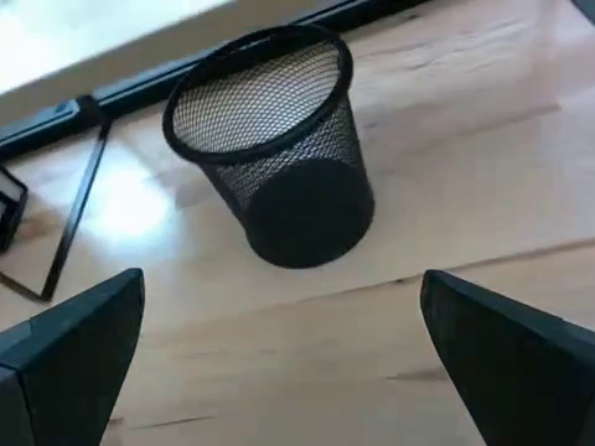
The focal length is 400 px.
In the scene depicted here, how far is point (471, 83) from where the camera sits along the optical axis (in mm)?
281

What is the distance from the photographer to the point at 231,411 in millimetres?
201

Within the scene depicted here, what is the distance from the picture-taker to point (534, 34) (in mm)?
290

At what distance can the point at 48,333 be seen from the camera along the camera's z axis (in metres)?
0.065

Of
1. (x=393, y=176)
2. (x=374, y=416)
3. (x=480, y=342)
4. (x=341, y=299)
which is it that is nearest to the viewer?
(x=480, y=342)

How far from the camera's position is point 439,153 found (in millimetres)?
256

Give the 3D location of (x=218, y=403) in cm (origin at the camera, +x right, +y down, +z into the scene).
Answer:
(-4.1, 9.3, 20.5)

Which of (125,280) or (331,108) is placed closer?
(125,280)

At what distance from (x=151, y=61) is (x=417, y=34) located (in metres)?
0.256

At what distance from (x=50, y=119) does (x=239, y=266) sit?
0.312 meters

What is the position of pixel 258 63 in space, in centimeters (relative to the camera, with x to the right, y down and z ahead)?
(-1.9, -7.8, 19.7)

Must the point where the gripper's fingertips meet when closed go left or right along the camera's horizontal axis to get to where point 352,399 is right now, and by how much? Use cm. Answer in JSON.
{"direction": "right", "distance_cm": 2.6}

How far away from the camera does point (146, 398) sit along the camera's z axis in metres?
0.217

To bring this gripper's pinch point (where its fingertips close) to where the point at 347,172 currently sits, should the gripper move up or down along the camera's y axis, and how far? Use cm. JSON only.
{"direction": "up", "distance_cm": 4.3}

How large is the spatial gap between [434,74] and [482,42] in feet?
0.140

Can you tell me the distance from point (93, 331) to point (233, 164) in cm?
9.9

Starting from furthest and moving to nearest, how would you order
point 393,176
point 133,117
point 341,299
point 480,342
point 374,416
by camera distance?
point 133,117 > point 393,176 > point 341,299 > point 374,416 > point 480,342

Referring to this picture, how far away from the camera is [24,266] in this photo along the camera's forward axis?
31.3 cm

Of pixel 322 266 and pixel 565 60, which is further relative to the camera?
pixel 565 60

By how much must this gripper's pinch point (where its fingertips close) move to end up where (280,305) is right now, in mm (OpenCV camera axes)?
(-9, 28, 118)

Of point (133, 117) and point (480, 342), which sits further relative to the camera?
point (133, 117)

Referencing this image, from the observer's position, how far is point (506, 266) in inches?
8.06

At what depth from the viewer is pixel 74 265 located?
295 mm

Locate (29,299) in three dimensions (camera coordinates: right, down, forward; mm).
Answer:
(-206, 59, 288)

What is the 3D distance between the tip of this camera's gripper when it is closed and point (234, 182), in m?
0.078

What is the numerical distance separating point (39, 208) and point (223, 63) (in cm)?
26.6

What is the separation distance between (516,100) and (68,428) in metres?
0.284
